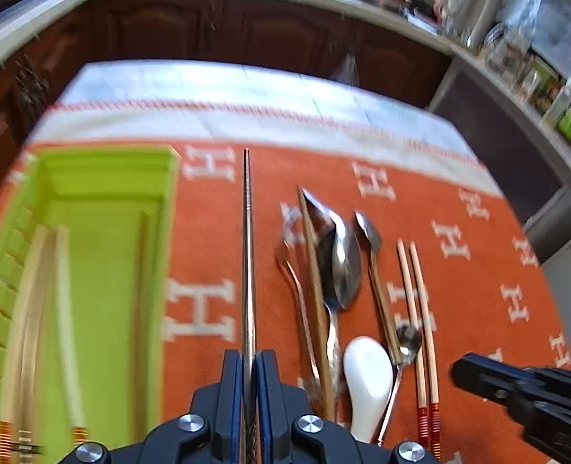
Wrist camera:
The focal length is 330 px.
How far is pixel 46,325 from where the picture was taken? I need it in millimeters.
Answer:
164 millimeters
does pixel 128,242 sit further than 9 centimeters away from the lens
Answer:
yep
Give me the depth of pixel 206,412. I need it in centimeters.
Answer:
7.8 centimeters
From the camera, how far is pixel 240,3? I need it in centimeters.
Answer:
72.3 centimeters
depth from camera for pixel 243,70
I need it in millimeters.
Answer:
464 millimeters
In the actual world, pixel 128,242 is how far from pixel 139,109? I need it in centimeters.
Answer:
19.4 centimeters
